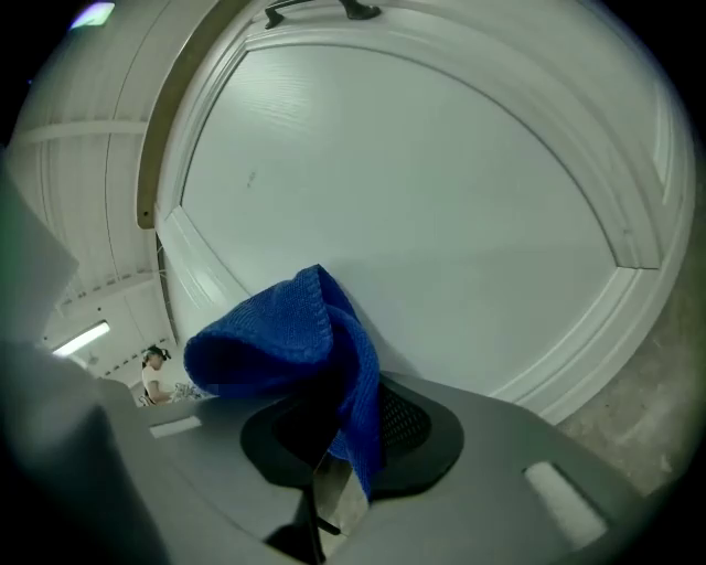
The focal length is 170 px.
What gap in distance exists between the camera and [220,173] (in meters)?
0.10

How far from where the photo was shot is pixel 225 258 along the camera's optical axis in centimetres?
11.8

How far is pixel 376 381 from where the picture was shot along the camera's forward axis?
0.08 meters

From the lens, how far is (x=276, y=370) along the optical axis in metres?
0.08

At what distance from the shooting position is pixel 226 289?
0.414ft

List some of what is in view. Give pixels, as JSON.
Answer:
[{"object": "cloth", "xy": [292, 342]}]

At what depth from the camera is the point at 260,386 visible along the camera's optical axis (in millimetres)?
76

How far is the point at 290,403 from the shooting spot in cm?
6.3

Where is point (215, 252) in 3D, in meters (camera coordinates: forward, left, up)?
(0.121, 0.122, 0.029)

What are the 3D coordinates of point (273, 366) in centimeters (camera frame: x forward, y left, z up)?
(7.9, 4.3, -4.4)

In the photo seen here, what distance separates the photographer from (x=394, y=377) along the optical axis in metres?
0.08
